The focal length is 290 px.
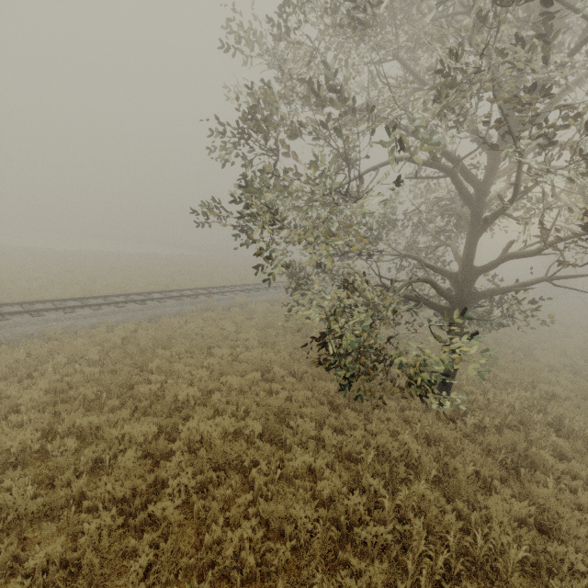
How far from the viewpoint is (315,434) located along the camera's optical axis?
24.3 ft

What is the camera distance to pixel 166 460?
21.2 ft

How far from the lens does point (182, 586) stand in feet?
13.9

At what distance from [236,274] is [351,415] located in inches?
1007

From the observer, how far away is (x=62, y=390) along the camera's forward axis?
839cm

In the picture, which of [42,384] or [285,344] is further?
[285,344]

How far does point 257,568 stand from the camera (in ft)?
13.9

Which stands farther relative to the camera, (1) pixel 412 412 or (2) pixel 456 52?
(1) pixel 412 412

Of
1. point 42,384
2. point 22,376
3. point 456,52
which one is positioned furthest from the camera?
point 22,376

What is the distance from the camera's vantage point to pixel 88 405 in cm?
803

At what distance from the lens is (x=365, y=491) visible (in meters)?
6.21

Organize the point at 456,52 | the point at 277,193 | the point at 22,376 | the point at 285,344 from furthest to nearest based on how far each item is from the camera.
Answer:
the point at 285,344 → the point at 22,376 → the point at 277,193 → the point at 456,52

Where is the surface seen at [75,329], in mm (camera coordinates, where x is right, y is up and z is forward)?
(-8947, -1450, 12055)

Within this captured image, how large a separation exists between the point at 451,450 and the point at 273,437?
4.24 m

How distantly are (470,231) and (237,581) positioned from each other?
10.0 metres

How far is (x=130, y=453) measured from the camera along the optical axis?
605 cm

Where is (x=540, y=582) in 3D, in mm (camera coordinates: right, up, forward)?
(3930, -4588, 4684)

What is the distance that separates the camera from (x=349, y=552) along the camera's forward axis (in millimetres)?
4715

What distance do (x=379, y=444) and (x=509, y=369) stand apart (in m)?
9.32

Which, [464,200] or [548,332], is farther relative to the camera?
[548,332]

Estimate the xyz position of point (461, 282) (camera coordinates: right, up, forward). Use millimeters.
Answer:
(5329, 365, 9344)

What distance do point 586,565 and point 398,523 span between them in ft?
10.6
